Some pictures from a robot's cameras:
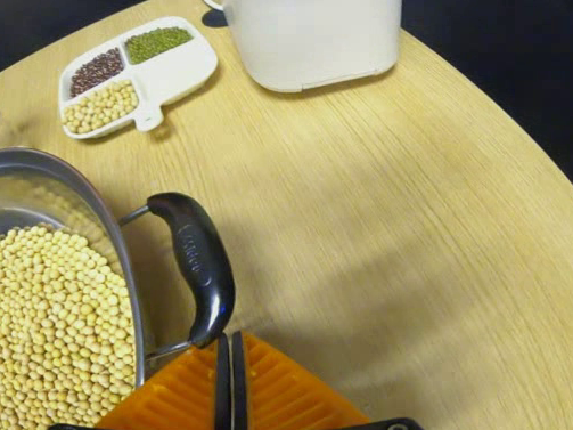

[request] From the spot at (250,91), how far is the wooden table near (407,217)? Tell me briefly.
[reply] Best guess: 160 mm.
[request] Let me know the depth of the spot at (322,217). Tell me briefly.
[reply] I'd estimate 208 mm.
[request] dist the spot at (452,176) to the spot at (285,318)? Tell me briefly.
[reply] Around 137 mm, point to point.
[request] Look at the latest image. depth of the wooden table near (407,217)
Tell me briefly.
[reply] Roughly 202 mm.
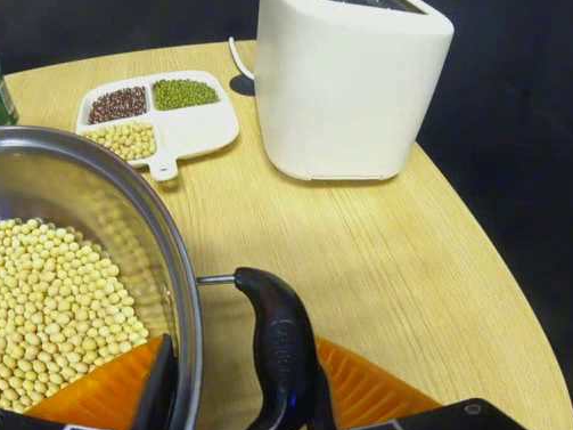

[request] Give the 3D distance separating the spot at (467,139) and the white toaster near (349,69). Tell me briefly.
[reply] Just about 612 mm.
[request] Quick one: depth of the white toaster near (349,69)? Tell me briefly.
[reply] 210 mm or so.
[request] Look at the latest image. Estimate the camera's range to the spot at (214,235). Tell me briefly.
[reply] Close to 249 mm.
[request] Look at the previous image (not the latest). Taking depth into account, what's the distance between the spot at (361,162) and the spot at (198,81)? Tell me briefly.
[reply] 144 mm
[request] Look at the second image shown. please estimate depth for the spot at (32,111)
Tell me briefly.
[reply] 330 mm or so.
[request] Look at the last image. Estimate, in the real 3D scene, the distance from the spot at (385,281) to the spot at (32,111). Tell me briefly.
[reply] Somewhere around 412 mm.
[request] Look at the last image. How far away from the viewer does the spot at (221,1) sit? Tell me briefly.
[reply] Maybe 474 mm.
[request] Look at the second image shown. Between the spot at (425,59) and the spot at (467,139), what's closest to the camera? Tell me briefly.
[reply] The spot at (425,59) is closer.
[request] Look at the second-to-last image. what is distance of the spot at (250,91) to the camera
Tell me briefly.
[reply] 268 mm or so.
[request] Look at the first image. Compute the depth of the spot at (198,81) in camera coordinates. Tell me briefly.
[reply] I'd estimate 260 mm.
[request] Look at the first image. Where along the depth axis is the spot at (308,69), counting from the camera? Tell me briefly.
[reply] Around 229 mm.
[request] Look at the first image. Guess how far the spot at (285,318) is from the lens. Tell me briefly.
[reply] It's about 181 mm away.
